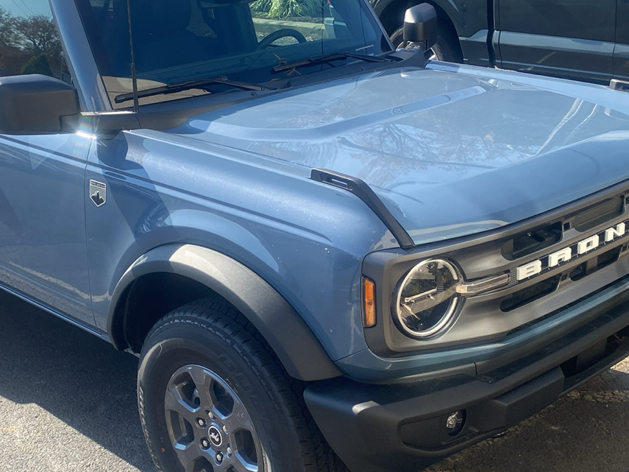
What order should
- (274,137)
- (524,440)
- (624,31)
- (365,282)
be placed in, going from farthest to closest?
(624,31) > (524,440) > (274,137) > (365,282)

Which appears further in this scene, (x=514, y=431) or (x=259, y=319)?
(x=514, y=431)

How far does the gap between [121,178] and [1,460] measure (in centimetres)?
135

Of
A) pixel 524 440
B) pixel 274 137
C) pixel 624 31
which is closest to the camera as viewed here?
pixel 274 137

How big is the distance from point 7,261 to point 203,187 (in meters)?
1.33

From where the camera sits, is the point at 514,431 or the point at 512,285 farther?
the point at 514,431

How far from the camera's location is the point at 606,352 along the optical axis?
3319mm

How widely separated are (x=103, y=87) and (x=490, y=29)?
5.15 m

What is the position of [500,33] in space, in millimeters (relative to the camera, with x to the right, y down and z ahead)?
(1467, -1600, 8036)

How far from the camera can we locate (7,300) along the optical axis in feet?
18.3

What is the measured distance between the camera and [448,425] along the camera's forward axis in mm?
2842

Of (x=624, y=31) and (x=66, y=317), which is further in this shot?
(x=624, y=31)

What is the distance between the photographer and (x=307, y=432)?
2.90 metres

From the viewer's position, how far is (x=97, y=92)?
355 centimetres

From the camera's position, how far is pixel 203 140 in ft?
11.0

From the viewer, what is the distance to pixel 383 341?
8.96 ft

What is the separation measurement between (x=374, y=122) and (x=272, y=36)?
88 cm

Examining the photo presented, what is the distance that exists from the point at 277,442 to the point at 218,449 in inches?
15.5

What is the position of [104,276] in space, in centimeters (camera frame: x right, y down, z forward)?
(-74, 14, 352)

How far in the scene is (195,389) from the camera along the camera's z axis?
3259 millimetres

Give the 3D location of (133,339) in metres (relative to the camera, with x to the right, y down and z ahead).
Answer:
(-0.66, 0.38, 3.63)

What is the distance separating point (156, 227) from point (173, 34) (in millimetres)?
954

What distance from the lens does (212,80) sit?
12.5ft
